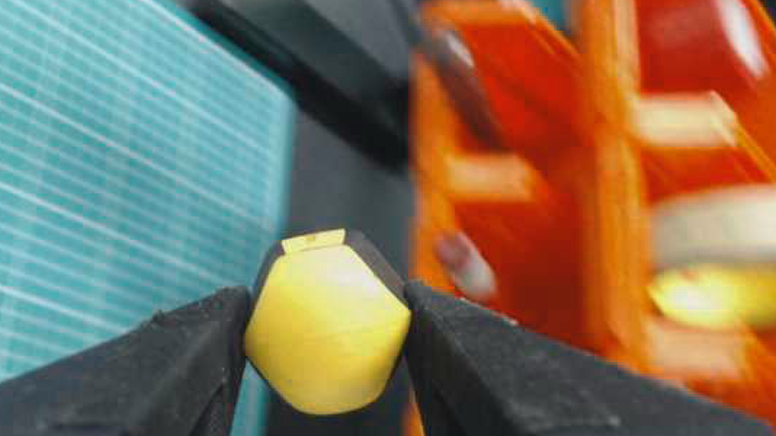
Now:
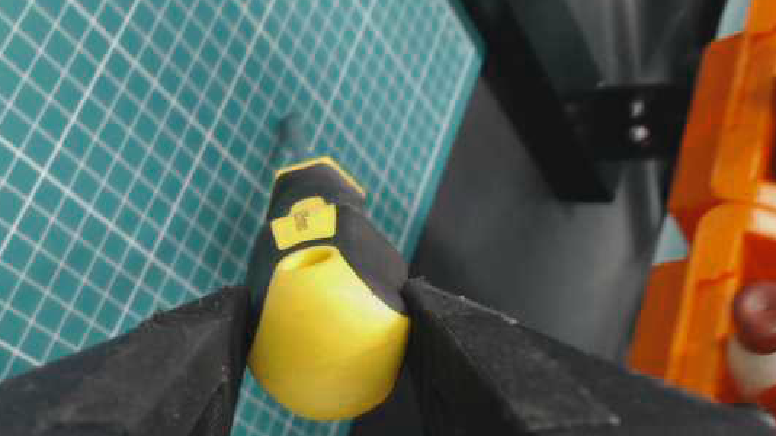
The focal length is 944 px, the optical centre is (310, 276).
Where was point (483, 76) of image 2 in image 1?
[300, 109]
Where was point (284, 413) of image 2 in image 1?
hidden
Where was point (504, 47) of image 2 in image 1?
[307, 83]
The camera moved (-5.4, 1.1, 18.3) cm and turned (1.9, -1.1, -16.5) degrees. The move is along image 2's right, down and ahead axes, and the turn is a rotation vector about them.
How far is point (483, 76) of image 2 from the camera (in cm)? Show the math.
Same point in image 1: (300, 109)
Lens distortion: small
Without the rotation = (300, 109) rotated by (-1.9, 1.1, 16.5) degrees = (361, 147)
Disparity in x = 361 - 483 = -122 px
Pixels from centre = 361 - 310 = 51 px
Depth = (focal length * move right - pixels from centre * move ahead) / disparity = (944 * (-5.4) - 51 * 18.3) / (-122) = (-5097.6 - 933.3) / (-122) = -6030.9 / (-122) = 49.4 cm
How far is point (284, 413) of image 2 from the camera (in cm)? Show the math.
Same point in image 1: hidden, so can't triangulate
Depth by eye ≈ 37.5 cm
